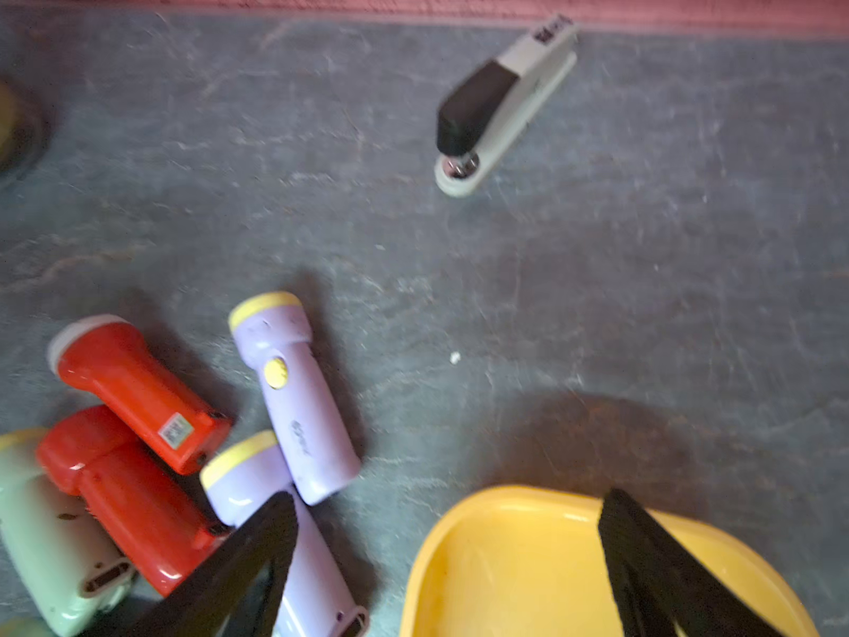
Q1. Please say whether the orange-yellow plastic tray @ column 508, row 574 appears left or right of the lilac flashlight @ column 270, row 328 in the photo.
A1. right

Q2. If the gripper has to reach the orange-yellow plastic tray @ column 508, row 574, which way should it move vertically in the image, up or down?
A2. down

Q3. Ignoring left and right, is the lilac flashlight @ column 270, row 328 up or down from the orange-yellow plastic tray @ column 508, row 574 in the picture?
A3. up

